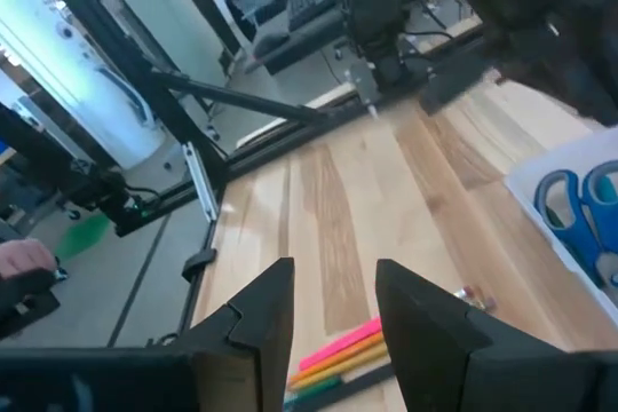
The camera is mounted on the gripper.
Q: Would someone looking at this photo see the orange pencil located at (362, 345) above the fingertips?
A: no
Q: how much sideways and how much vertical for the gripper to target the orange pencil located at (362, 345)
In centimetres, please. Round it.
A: right by 4 and down by 17
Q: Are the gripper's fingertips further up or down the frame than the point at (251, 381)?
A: up
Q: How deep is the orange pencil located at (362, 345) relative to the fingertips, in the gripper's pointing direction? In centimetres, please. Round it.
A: 16
